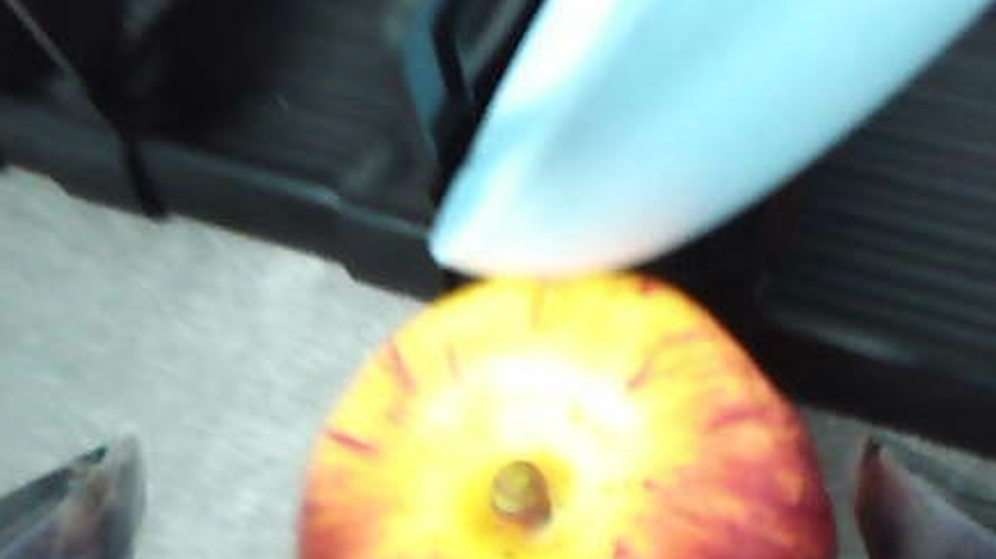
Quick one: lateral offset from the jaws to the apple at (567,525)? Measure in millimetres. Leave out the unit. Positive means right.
+7
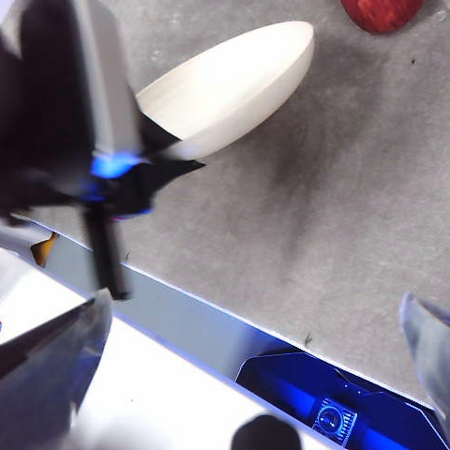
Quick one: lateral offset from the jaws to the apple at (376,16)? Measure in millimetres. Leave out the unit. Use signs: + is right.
+95
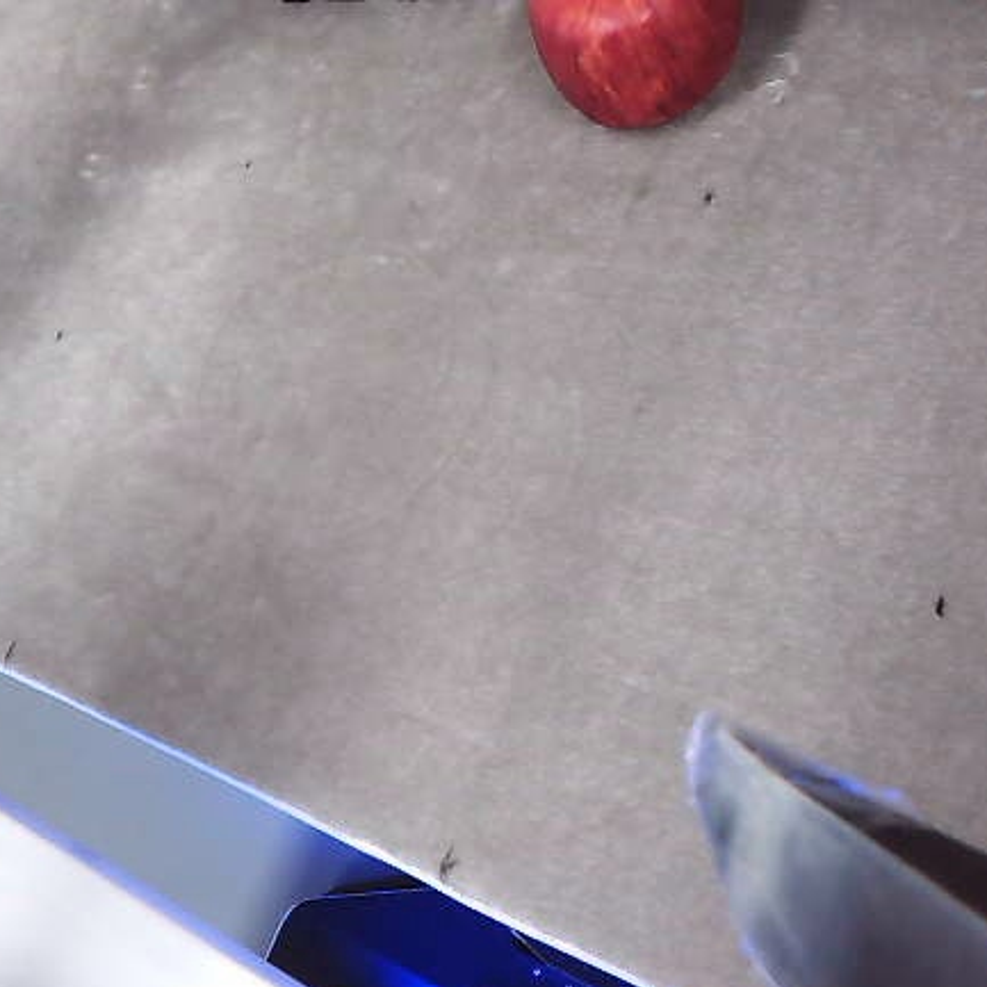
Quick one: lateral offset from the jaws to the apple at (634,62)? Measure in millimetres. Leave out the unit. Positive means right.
+96
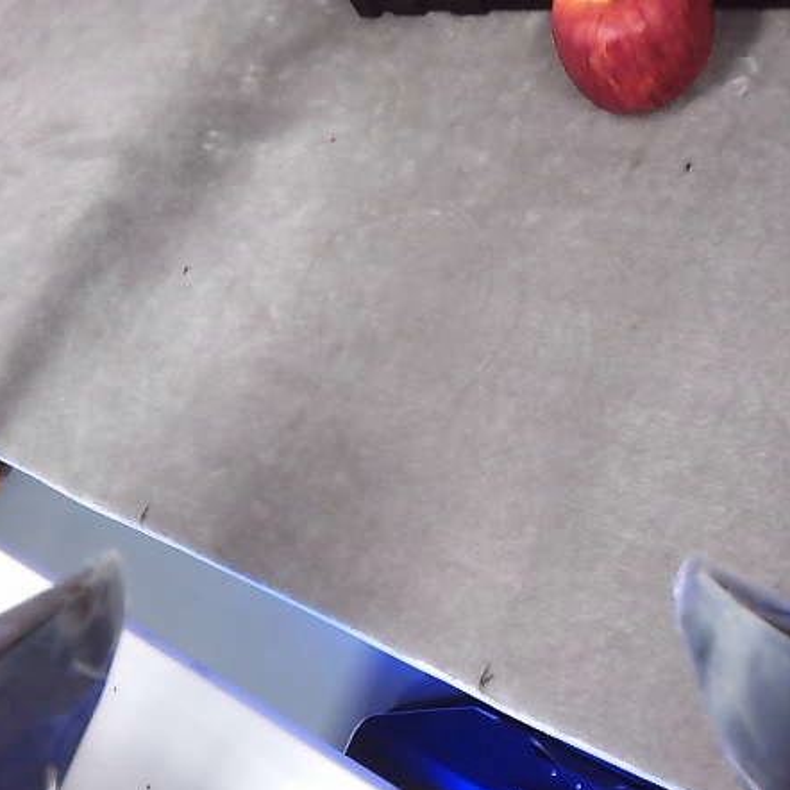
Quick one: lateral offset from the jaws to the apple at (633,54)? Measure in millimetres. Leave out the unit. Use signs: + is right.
+98
